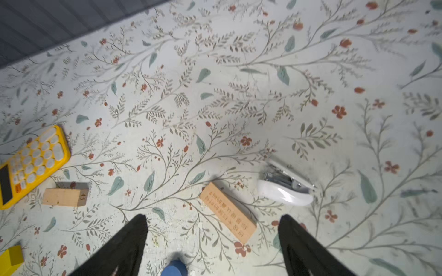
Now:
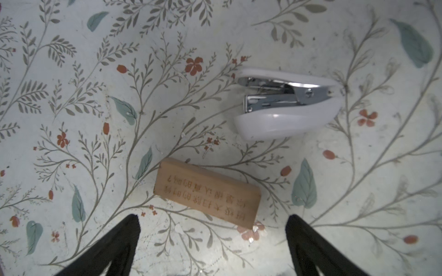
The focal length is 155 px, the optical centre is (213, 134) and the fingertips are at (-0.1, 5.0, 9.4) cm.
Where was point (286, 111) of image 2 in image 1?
[285, 189]
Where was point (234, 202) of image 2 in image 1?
[240, 223]
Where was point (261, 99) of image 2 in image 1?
[274, 176]
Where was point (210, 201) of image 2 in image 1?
[227, 216]
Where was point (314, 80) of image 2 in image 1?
[302, 181]
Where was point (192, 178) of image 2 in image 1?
[222, 199]
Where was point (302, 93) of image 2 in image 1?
[295, 184]
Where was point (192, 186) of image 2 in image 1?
[221, 203]
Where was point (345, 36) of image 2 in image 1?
[331, 166]
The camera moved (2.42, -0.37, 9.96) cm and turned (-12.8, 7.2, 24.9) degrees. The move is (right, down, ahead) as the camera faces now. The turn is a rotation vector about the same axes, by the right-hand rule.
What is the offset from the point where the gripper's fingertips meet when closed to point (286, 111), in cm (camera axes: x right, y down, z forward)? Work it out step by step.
In image 1: (285, 189)
Lens distortion: small, but non-square pixels can throw off triangulation
Depth by eye ~ 8.9 cm
Right of the camera = (x - centre x) * depth / focal length = (286 - 213) * 8.9 / 155 = 4.2 cm
Down from the camera = (y - centre y) * depth / focal length = (111 - 134) * 8.9 / 155 = -1.3 cm
Offset = (right, down, depth) - fingertips = (4.2, -1.3, 8.9) - (-0.1, 5.0, 9.4) = (4.3, -6.3, -0.5) cm
Between the fingers? no
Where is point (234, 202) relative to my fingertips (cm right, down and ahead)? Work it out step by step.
In image 1: (240, 223)
Lens distortion: small, but non-square pixels can throw off triangulation
Depth by eye ~ 10.6 cm
Right of the camera ~ 1.4 cm
Down from the camera ~ 4.4 cm
Offset = (right, down, depth) - fingertips = (1.4, 4.4, 10.6) - (-0.1, 5.0, 9.4) = (1.5, -0.6, 1.2) cm
Between the fingers? maybe
